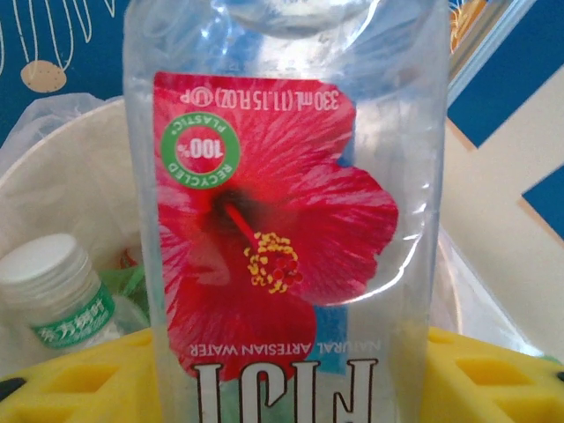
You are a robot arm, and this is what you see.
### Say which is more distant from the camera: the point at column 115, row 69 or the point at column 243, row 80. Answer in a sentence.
Between the point at column 115, row 69 and the point at column 243, row 80, the one lying at greater depth is the point at column 115, row 69.

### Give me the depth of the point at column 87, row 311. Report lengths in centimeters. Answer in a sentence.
Looking through the camera, the point at column 87, row 311 is about 18.5 cm away.

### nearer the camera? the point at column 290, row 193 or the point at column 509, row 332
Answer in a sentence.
In this photo, of the point at column 290, row 193 and the point at column 509, row 332, the one closer to the camera is the point at column 290, row 193.

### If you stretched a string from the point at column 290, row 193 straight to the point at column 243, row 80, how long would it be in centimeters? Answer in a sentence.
Measured point to point, the point at column 290, row 193 and the point at column 243, row 80 are 2.1 cm apart.

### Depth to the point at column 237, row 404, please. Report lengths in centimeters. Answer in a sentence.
The camera is separated from the point at column 237, row 404 by 6.3 cm.

